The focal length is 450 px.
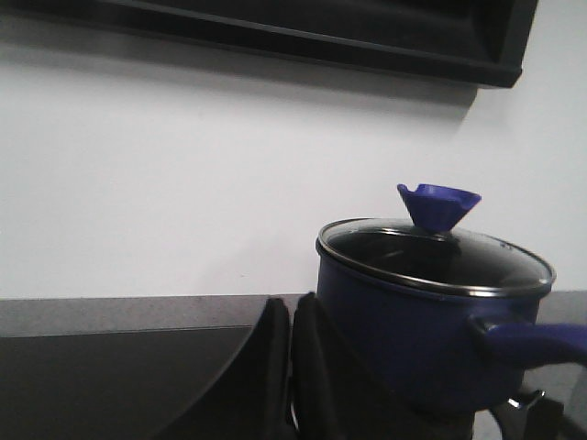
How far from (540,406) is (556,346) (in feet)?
0.44

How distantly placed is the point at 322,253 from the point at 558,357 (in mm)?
158

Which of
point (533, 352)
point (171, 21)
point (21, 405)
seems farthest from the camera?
point (171, 21)

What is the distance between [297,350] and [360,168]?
532 millimetres

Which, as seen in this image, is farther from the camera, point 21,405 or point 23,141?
point 23,141

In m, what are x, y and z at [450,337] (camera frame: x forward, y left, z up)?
(0.277, -0.095, -0.083)

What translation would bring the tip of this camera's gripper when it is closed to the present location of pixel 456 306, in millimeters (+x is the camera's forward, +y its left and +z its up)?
(157, -98, -30)

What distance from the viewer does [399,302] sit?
0.928 feet

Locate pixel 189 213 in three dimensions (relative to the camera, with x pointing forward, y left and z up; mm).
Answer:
(557, 129, -14)

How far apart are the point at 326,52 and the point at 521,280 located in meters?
0.31

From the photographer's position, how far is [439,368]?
0.922ft

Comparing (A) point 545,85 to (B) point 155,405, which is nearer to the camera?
(B) point 155,405

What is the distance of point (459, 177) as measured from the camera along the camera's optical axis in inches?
25.60

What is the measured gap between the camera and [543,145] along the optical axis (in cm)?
67.7

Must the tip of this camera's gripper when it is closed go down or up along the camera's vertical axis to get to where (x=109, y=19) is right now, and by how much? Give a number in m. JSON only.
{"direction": "up", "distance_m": 0.204}

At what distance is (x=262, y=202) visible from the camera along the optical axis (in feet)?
1.90

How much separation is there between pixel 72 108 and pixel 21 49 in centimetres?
7.4

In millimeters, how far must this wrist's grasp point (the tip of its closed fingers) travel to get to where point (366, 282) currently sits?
186

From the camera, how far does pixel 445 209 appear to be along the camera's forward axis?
1.047 ft

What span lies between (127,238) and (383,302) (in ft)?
1.19

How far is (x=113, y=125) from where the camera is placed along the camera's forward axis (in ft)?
1.67

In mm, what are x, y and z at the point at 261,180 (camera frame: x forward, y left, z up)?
(572, 41, 28)

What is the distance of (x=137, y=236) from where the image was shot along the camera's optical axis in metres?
0.55

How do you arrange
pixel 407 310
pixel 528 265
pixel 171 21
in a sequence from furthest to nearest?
pixel 171 21, pixel 528 265, pixel 407 310

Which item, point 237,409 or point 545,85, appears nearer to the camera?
point 237,409

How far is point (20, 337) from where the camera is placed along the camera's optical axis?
0.45m

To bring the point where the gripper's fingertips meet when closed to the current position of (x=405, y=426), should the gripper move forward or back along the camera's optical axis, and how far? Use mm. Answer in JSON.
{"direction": "back", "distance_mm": 52}
